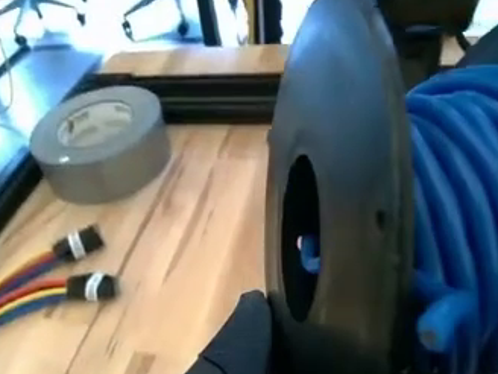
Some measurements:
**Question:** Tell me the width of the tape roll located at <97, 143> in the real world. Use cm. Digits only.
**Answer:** 12.6

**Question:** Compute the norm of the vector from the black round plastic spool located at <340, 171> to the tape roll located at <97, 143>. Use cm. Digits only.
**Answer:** 43.2

